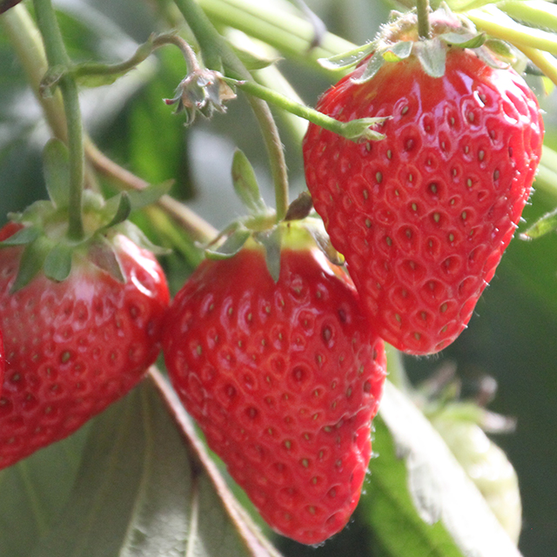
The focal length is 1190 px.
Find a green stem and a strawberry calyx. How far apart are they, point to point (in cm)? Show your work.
Green stem: pixel (315, 114), depth: about 15.1 cm
Strawberry calyx: pixel (421, 47), depth: about 16.3 cm
Gap across the image: about 1.8 cm
Depth gap = 16.3 - 15.1 = 1.2 cm
Distance = sqrt(gap across the image^2 + depth gap^2) = sqrt(1.8^2 + 1.2^2) = 2.2 cm
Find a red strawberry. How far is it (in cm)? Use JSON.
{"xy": [426, 189], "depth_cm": 16.4}
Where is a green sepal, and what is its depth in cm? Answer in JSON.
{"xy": [57, 172], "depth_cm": 18.8}
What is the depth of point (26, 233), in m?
0.18
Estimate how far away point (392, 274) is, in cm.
16.8
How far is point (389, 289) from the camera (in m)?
0.17
